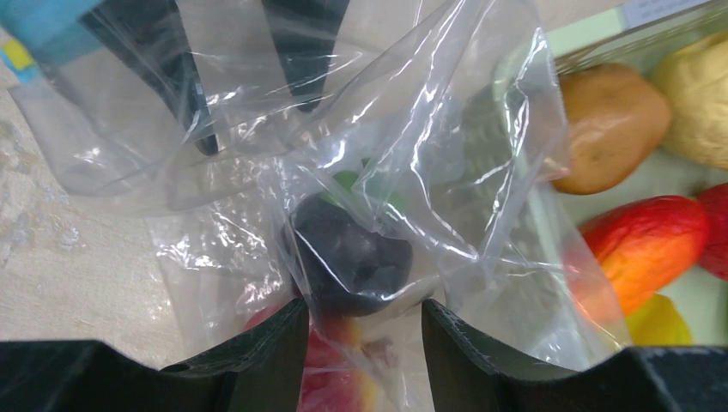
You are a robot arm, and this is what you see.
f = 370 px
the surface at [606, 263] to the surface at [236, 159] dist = 8.1 inches
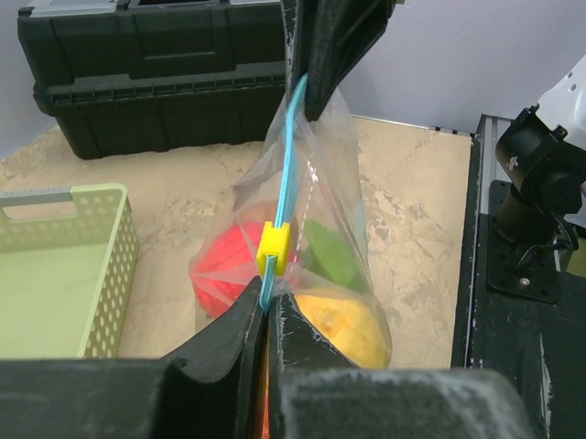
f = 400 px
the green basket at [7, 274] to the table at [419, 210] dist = 20.0 inches
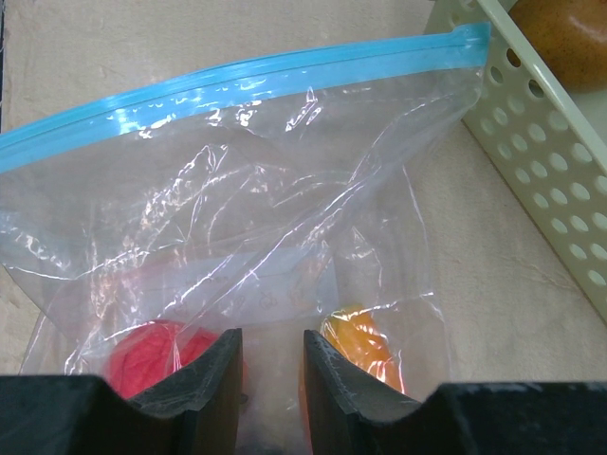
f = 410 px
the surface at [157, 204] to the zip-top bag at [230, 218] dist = 1.7 inches
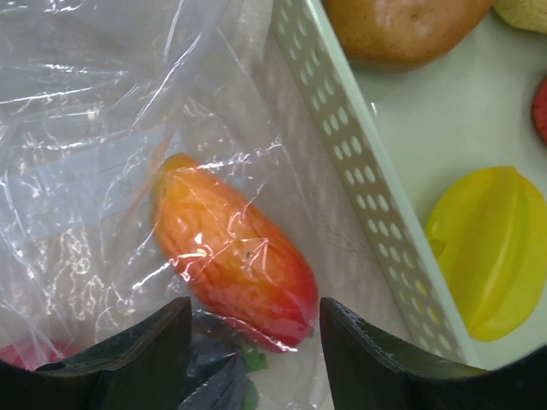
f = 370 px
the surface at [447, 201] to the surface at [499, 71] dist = 3.9 inches
